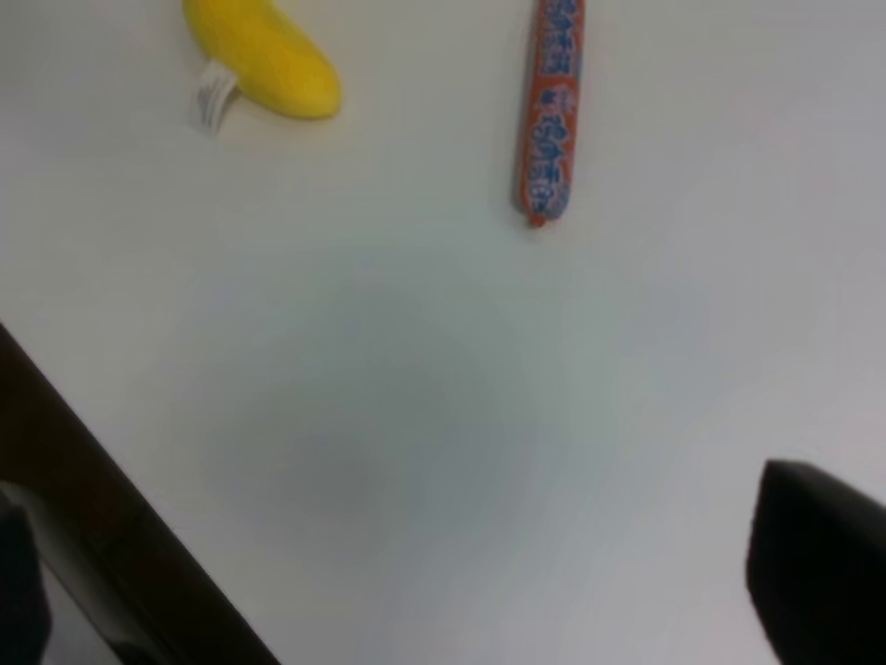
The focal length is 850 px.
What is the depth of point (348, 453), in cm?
37.9
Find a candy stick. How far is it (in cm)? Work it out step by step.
Pixel: (551, 111)
Edges: (526, 110), (577, 115)
Size in the image = √((577 − 526)² + (115 − 110)²) = 51 px
Physical size ≈ 2.6 cm
Distance = focal length × physical size / size in the image = 850 × 2.6 / 51 = 43.3 cm
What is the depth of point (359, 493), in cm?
37.0
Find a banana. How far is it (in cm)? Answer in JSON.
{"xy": [263, 56], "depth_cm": 44.9}
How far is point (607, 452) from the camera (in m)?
0.379
